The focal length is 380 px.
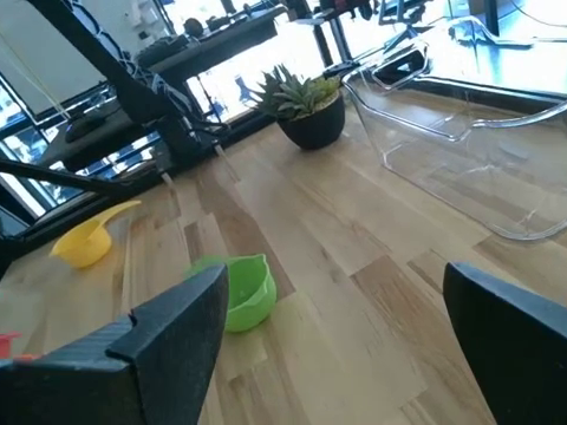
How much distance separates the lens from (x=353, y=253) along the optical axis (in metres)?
0.347

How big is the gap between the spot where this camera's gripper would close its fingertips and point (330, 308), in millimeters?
208

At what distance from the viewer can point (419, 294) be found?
0.281m

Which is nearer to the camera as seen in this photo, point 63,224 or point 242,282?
point 242,282

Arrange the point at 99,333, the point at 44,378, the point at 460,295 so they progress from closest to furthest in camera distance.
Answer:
the point at 44,378 < the point at 99,333 < the point at 460,295

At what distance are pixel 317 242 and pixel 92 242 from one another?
34.0 centimetres

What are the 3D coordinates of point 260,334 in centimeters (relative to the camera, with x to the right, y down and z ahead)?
(-1.8, 10.0, 31.5)

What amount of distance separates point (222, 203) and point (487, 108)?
366 mm

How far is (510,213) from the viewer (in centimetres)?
30.8

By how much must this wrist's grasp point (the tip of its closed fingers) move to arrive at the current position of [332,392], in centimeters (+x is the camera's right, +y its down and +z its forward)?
(1.6, 9.9, 13.9)

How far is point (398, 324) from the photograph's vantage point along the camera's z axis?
268mm

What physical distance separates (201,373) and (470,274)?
0.069 metres

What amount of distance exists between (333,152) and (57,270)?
444mm

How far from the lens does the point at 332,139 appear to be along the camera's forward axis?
0.554 m

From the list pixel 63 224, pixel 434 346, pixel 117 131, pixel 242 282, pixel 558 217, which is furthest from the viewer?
pixel 117 131

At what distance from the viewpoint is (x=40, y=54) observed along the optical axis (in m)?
2.610

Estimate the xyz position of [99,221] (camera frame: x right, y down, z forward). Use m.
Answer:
(-0.268, 0.013, 0.574)

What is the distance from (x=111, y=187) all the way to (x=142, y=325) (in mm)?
707

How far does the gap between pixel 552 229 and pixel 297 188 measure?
11.29 inches

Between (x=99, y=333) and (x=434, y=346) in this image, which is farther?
(x=434, y=346)

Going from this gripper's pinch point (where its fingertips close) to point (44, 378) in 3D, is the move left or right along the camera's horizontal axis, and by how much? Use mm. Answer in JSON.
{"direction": "left", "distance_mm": 42}

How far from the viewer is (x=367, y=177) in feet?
1.456

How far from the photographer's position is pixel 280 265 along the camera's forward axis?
378mm

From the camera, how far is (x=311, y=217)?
0.422 m

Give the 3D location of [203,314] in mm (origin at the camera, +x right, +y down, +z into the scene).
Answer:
(-18, 23, 86)

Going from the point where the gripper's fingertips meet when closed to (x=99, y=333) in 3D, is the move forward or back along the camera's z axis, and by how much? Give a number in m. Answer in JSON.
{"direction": "back", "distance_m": 0.041}

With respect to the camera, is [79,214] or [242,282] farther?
[79,214]
